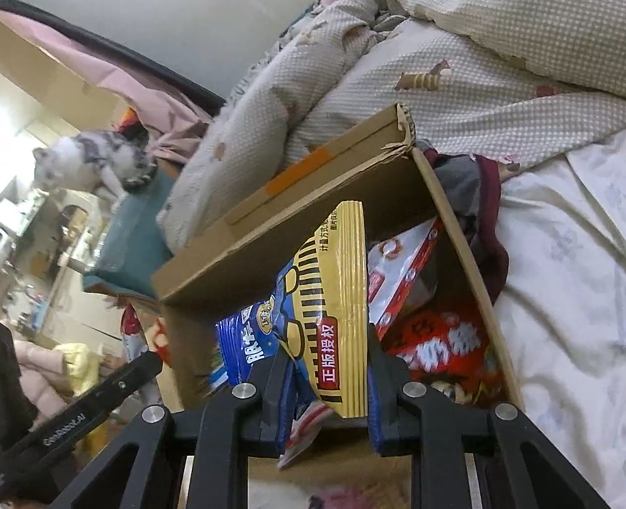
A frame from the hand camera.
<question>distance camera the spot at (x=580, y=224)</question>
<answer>Close to 179 mm.</answer>
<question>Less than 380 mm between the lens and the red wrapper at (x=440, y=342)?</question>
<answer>yes</answer>
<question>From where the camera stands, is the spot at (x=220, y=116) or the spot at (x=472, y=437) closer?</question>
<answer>Should be the spot at (x=472, y=437).</answer>
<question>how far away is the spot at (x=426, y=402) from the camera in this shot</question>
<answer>Approximately 68 mm.</answer>
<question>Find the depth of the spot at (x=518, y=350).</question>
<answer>The depth is 190 mm.</answer>
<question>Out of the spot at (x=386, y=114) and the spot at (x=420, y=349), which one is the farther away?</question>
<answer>That would be the spot at (x=386, y=114).</answer>
